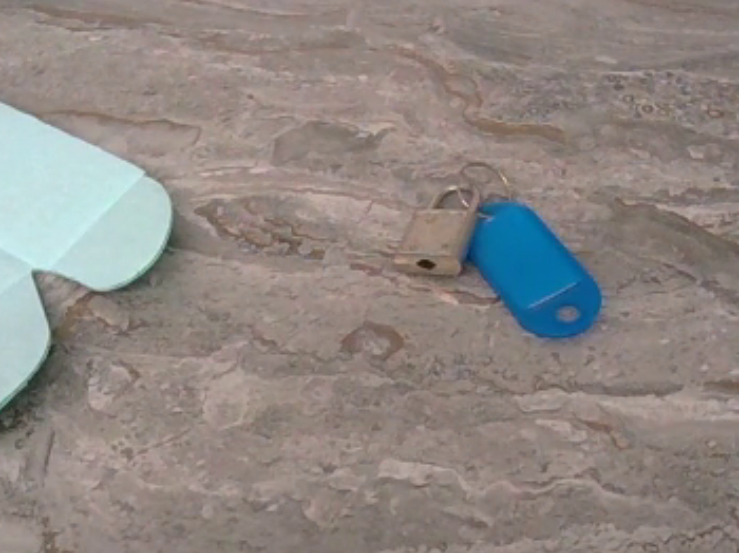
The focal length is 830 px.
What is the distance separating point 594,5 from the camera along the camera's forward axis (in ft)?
0.983

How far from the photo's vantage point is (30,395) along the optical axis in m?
0.195

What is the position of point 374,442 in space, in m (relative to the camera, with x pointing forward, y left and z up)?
(0.181, -0.001, -0.037)

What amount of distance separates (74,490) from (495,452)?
90 millimetres

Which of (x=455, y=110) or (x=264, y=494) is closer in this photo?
(x=264, y=494)

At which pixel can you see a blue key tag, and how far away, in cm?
(528, 264), 20.3 cm

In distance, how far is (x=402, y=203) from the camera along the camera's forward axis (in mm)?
233

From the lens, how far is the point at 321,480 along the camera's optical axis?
0.175 meters

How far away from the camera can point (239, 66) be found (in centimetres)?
28.3

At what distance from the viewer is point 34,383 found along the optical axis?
0.198 metres

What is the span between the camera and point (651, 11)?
29.5 centimetres

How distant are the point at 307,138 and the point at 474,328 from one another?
0.290ft

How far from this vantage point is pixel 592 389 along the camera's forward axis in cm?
18.6

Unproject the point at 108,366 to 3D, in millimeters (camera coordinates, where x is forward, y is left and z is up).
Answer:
(200, 62, -22)

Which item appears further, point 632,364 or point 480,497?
point 632,364

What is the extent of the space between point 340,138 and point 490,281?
7.4 cm

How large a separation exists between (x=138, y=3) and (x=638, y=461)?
0.801 ft

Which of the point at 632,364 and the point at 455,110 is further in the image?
the point at 455,110
